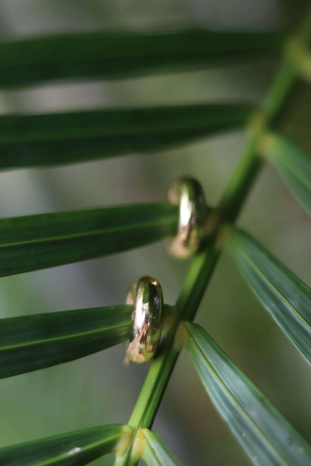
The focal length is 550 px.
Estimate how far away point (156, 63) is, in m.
0.120
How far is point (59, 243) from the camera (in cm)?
9.7
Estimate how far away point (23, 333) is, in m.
0.087
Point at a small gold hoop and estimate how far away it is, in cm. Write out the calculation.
Location: (145, 319)
Edges: (141, 363), (147, 275)
Size in pixels = √((147 − 141)² + (363 − 275)²) = 88 px
Real size ≈ 1.5 cm
Distance = focal length × real size ÷ size in pixels = 550 × 1.5 ÷ 88 = 9.4 cm
